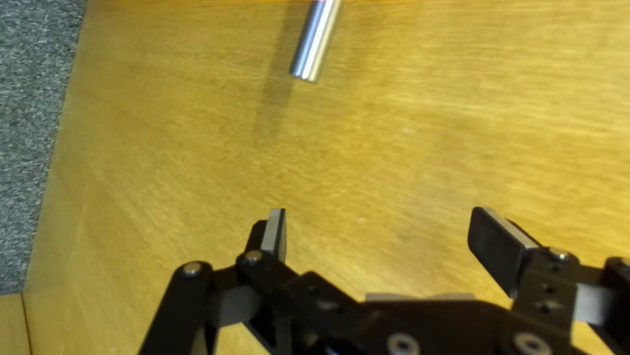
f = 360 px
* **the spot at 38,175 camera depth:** 101cm
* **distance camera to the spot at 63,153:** 92cm
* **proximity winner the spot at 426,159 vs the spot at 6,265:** the spot at 426,159
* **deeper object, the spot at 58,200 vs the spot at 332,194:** the spot at 58,200
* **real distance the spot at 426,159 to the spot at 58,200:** 99cm
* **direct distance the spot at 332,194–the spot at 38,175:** 109cm
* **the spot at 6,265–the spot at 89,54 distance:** 66cm
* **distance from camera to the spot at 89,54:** 87cm
